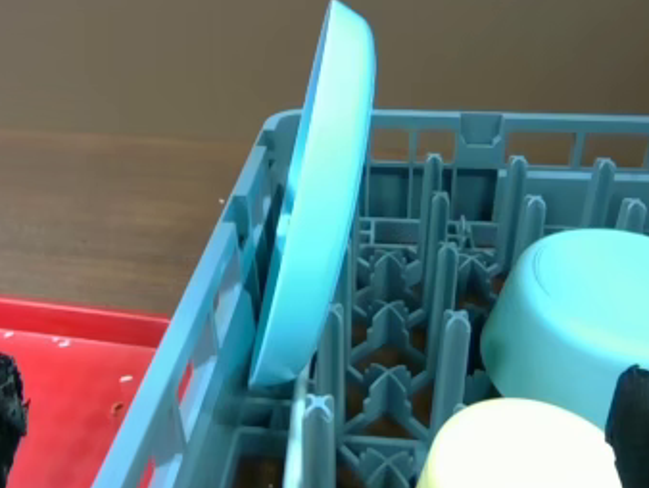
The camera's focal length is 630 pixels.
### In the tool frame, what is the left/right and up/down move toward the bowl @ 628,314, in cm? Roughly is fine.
The gripper should go 13 centimeters to the right and 9 centimeters down.

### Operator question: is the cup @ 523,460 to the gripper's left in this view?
no

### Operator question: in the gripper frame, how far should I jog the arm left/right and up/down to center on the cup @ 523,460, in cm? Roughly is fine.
The alignment correction needed for the cup @ 523,460 in the gripper's frame is 5 centimeters to the right and 7 centimeters down.

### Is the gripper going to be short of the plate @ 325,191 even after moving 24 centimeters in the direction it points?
no

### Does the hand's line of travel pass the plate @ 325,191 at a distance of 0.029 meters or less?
yes

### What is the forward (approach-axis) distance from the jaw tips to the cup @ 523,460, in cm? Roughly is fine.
Approximately 4 centimeters.

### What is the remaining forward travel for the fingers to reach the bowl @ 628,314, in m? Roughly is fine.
0.14 meters.

